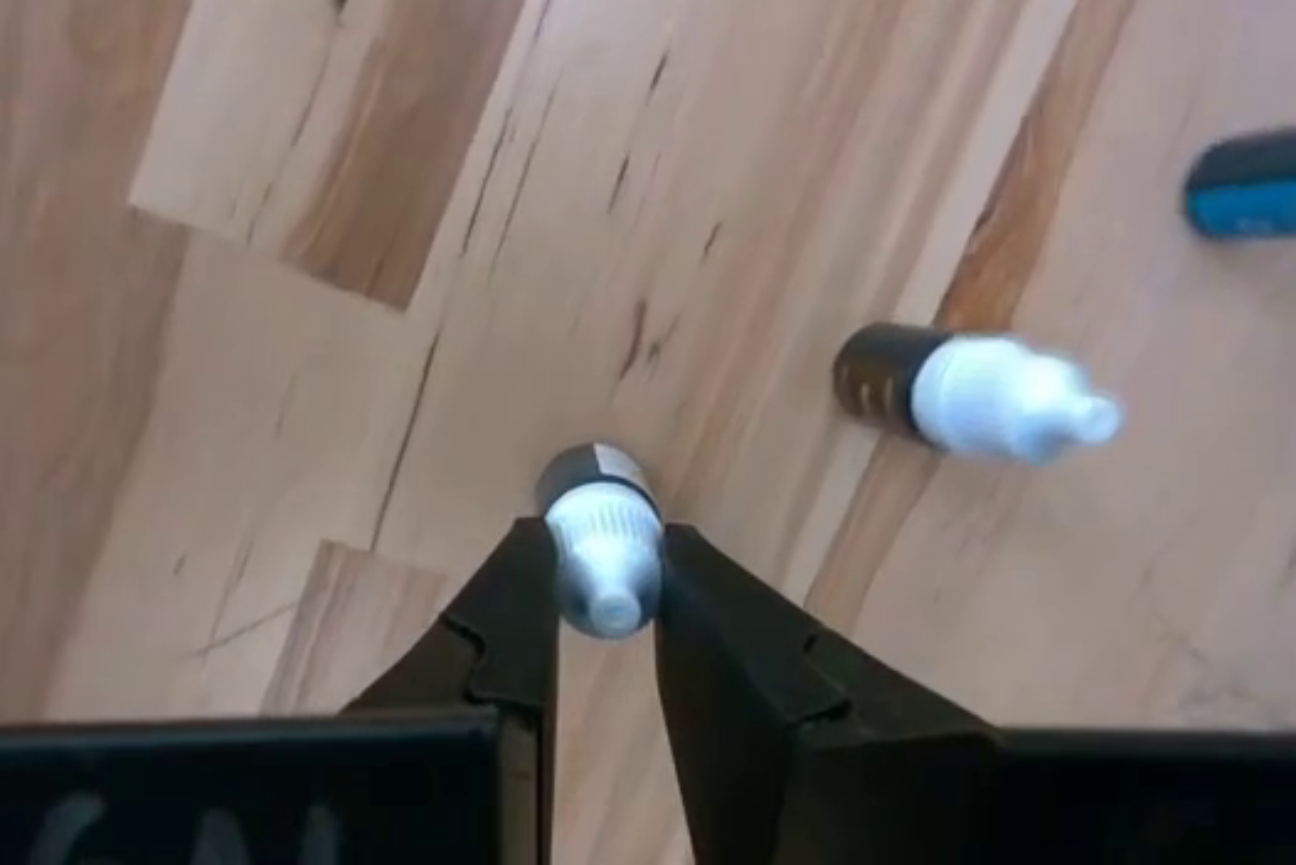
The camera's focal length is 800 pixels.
The true width of the small bottle @ 994,400 is 17 millimeters.
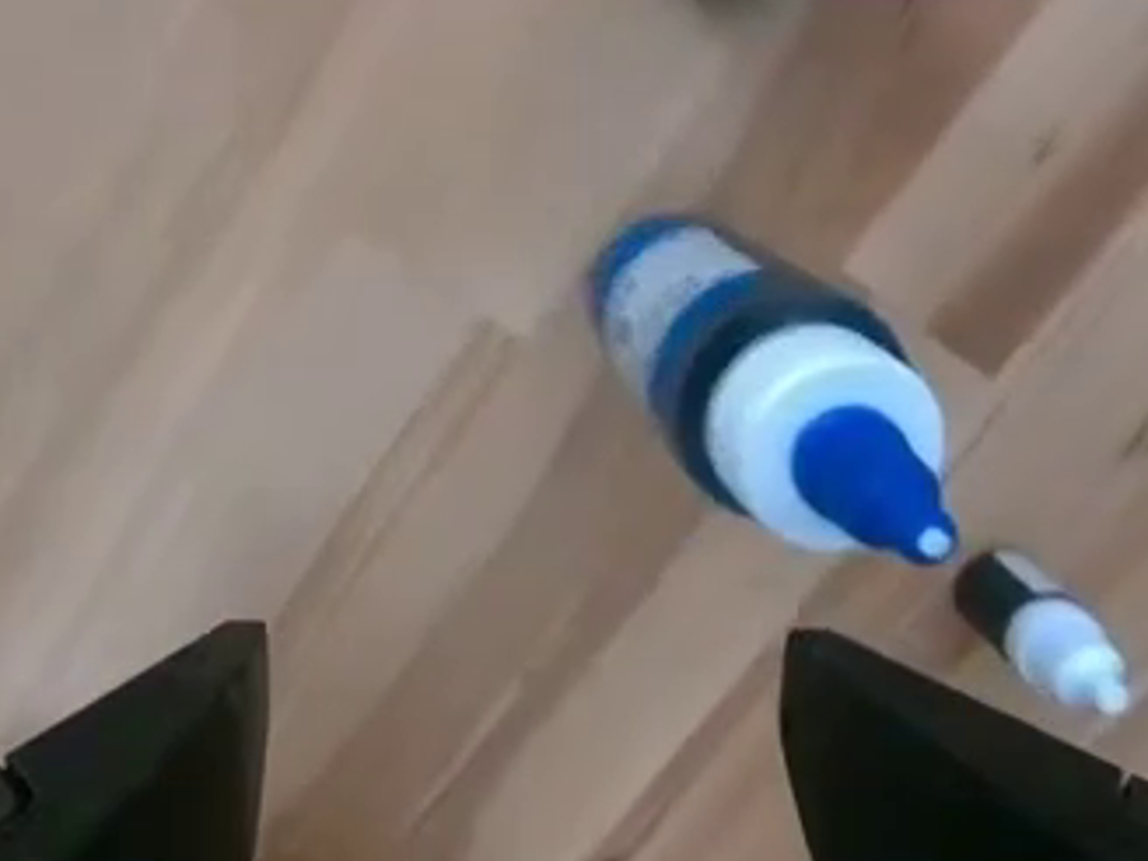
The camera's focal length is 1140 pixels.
The true width of the white-capped bottle @ 1020,614 is 19 millimeters.
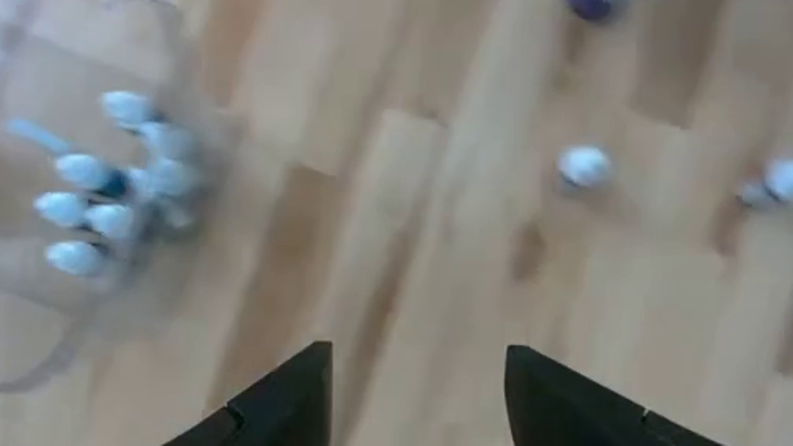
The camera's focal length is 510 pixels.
The true width of the small white-capped bottle @ 584,164 is 26 millimeters.
